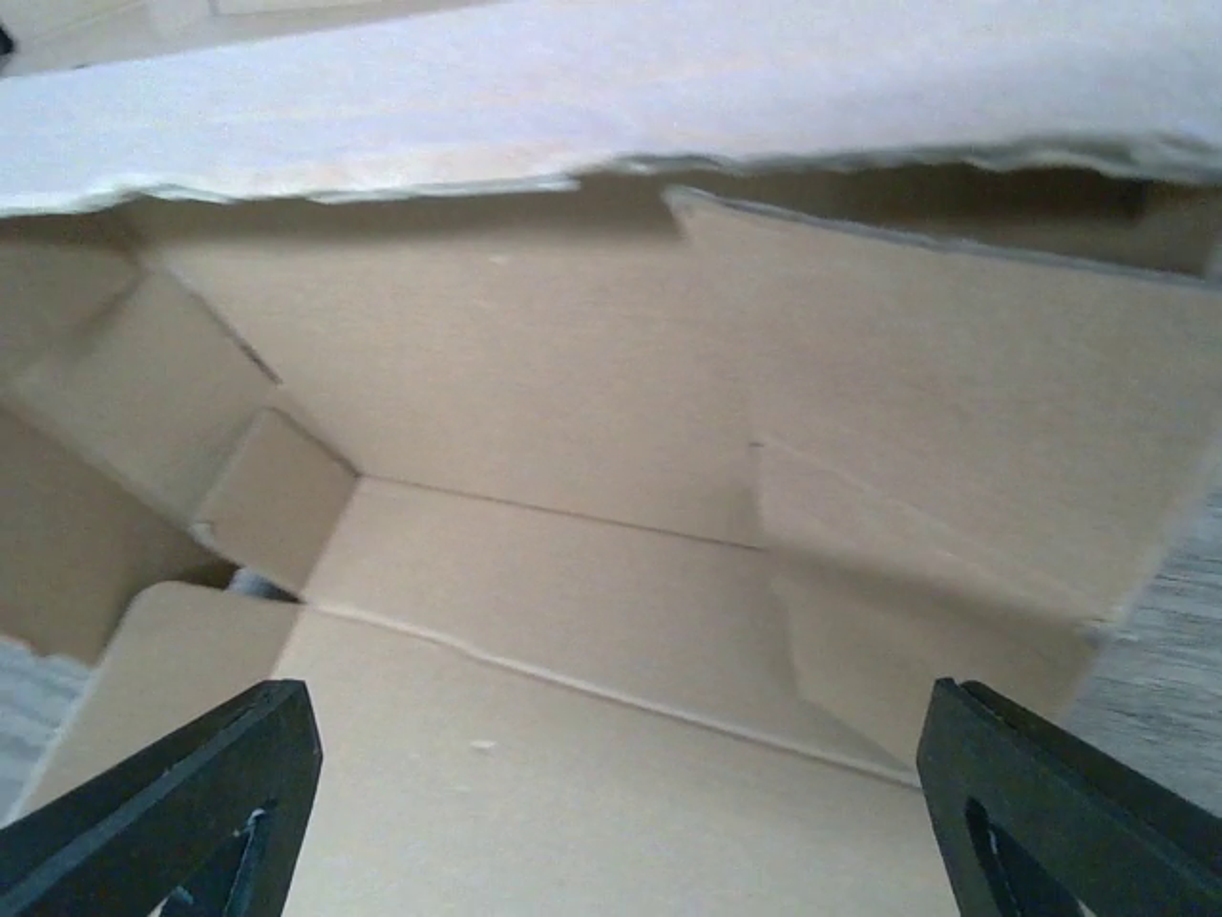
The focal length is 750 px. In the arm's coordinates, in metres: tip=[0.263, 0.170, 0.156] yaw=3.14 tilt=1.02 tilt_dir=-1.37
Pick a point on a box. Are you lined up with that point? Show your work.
Box: at (642, 486)
Spot straight below the gripper: (780, 830)
Offset right in the image ≈ -0.029 m
Offset up in the image ≈ 0.100 m
Image right, in the arm's axes = (cos(yaw), sin(yaw)) = (cos(3.14), sin(3.14)) = (-1.000, 0.002)
Image up, in the arm's axes = (-sin(yaw), cos(yaw)) = (-0.002, -1.000)
Move = offset right · image right + offset up · image up = -0.029 · (-1.000, 0.002) + 0.100 · (-0.002, -1.000) = (0.029, -0.100) m
Goal = tip + move = (0.263, 0.170) + (0.029, -0.100) = (0.292, 0.070) m
Length of the move = √(0.029² + (-0.100)²) = 0.104 m
Lined up (within 0.02 m)? 0.104 ≥ 0.02, so no
